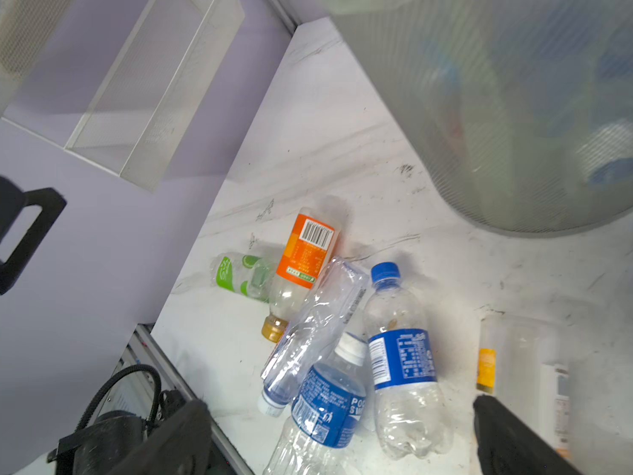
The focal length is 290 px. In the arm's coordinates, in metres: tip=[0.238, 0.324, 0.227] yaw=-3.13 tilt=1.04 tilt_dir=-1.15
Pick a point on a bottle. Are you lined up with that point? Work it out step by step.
Bottle: pixel (412, 418)
Where the gripper would land if lowered vertically: (470, 405)
Gap right in the image ≈ -0.032 m
Gap up in the image ≈ -0.009 m
Image right, in the arm's axes = (cos(yaw), sin(yaw)) = (cos(-3.13), sin(-3.13)) = (-1.000, -0.012)
Image up, in the arm's axes = (-sin(yaw), cos(yaw)) = (0.012, -1.000)
Move = gap right × image right + gap up × image up = -0.032 × (-1.000, -0.012) + (-0.009) × (0.012, -1.000) = (0.032, 0.009) m
Goal = tip + move = (0.238, 0.324) + (0.032, 0.009) = (0.270, 0.333) m
Length of the move = √(0.032² + 0.009²) = 0.033 m
Lined up (within 0.02 m)? 0.033 ≥ 0.02, so no
